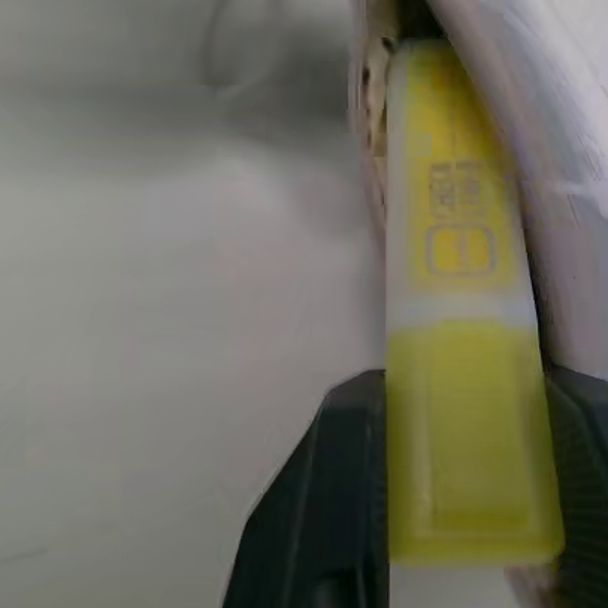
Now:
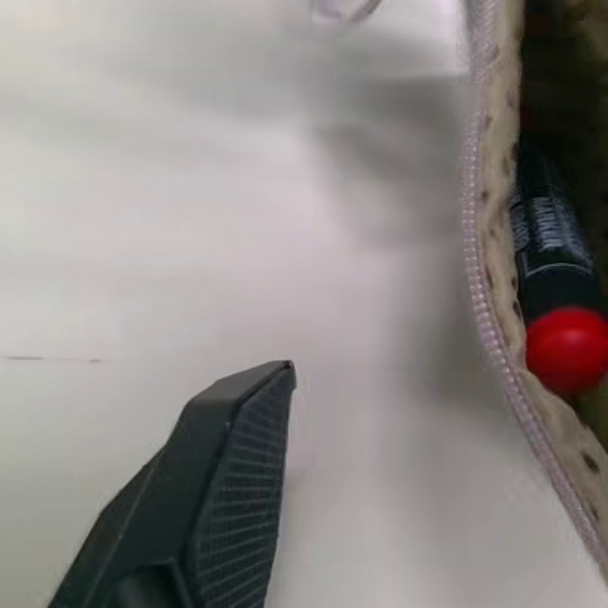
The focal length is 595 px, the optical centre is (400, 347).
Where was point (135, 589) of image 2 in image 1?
on the gripper
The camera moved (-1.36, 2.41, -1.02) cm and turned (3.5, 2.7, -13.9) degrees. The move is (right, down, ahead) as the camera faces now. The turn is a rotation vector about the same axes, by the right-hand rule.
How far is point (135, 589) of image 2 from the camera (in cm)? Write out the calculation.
Match in image 1: it moves with the camera, so can't triangulate
Depth by eye ≈ 5.6 cm
